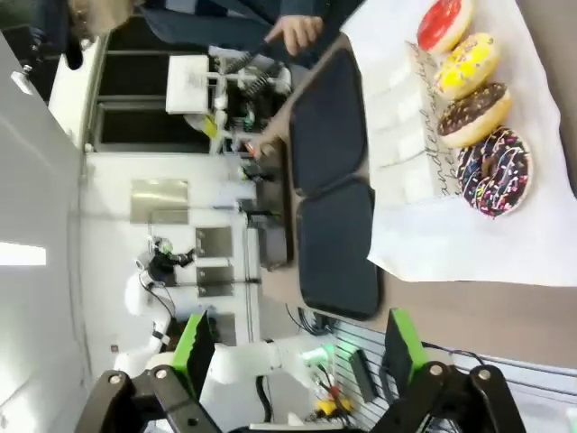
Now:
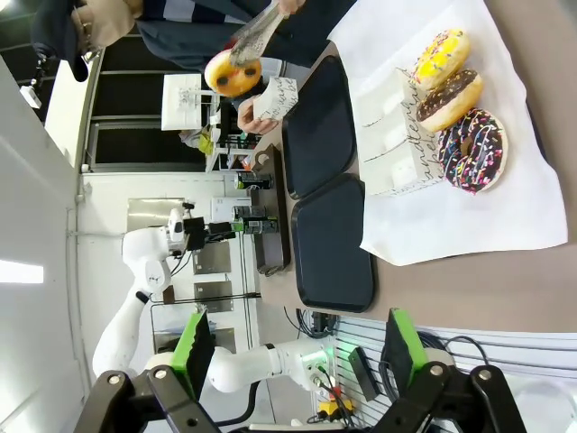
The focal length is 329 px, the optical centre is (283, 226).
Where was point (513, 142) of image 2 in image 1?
[539, 166]
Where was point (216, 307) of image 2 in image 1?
[218, 291]
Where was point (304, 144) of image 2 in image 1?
[312, 140]
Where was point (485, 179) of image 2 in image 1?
[506, 205]
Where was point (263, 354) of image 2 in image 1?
[263, 348]
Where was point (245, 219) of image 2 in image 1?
[249, 213]
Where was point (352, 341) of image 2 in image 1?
[352, 342]
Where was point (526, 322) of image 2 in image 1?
[533, 355]
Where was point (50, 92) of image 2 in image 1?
[55, 71]
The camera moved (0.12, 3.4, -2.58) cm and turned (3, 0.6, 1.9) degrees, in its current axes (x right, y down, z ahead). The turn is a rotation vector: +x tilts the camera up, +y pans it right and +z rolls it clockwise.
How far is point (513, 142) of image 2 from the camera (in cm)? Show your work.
Match in image 1: (539, 166)
Lens distortion: too large to triangulate
Depth by eye ≈ 25.5 cm
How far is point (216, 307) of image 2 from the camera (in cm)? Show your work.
Match in image 1: (218, 291)
Lens distortion: small
With the camera's turn undone = (218, 291) rotated by (-3, -0.6, -1.9) degrees = (216, 311)
Disparity in y = 311 − 307 = 4 px, too small to triangulate
Depth by eye ≈ 382.4 cm
